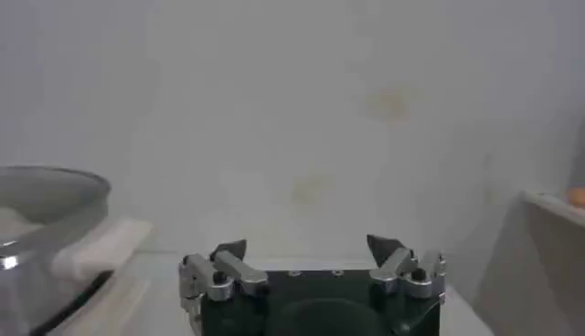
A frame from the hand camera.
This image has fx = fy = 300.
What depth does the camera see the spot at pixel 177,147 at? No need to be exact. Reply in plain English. 56 cm, roughly.
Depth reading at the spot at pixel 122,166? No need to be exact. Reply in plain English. It's 57 cm away.
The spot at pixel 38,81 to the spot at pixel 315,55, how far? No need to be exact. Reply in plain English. Around 50 cm, point to point.
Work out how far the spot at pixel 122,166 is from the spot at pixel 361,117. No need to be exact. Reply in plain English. roughly 47 cm
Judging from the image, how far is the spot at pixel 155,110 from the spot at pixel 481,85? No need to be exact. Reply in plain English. I get 61 cm.
